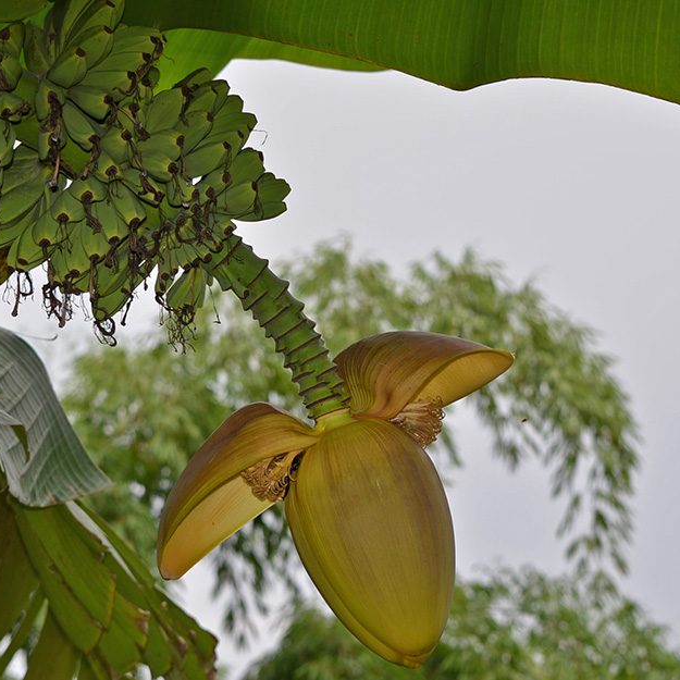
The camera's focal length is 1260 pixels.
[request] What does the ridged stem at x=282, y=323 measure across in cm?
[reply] 3.8 cm
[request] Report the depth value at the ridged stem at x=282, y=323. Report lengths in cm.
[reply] 99.4 cm
